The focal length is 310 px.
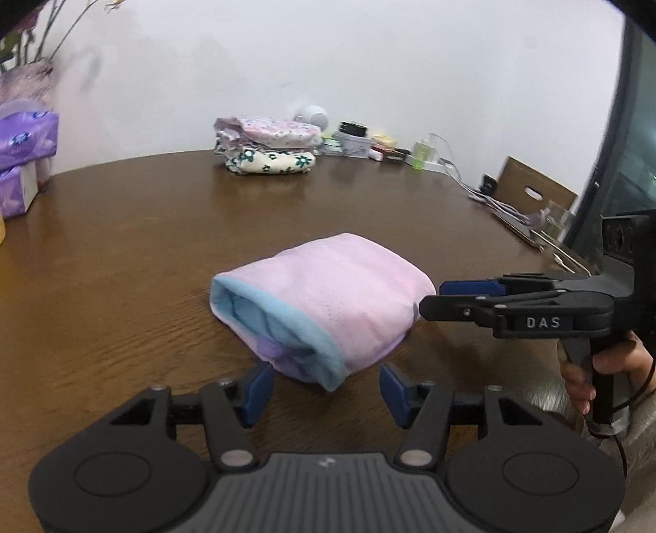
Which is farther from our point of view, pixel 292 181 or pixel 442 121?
pixel 442 121

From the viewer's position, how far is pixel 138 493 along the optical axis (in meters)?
0.04

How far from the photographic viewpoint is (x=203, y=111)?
558mm

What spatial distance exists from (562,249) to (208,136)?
0.99 meters

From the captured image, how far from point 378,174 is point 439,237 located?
1.102ft

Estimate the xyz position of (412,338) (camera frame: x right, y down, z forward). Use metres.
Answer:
(0.069, 0.034, 0.243)

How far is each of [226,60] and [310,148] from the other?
32.1 centimetres

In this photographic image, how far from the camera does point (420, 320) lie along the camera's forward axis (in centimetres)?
26.5

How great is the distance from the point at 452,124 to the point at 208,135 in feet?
3.41

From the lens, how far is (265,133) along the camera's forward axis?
0.45 metres

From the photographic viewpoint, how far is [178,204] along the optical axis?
1.148 feet

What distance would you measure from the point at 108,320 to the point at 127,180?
0.34 meters

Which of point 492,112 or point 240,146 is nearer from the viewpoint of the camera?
point 240,146

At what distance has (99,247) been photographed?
24.6 centimetres

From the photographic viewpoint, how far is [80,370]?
0.14 meters

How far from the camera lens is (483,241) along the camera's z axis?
19.36 inches

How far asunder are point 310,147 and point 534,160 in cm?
139.2

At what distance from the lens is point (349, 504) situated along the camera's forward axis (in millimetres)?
45

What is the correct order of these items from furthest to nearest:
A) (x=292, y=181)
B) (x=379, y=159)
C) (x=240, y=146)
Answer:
(x=379, y=159)
(x=292, y=181)
(x=240, y=146)

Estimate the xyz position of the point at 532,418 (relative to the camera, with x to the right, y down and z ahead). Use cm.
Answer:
(5.8, 3.4, 6.7)

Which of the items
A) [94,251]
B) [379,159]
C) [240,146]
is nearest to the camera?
[94,251]

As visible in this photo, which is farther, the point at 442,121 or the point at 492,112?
the point at 492,112

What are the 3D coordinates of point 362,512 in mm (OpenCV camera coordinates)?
(6, 37, 43)
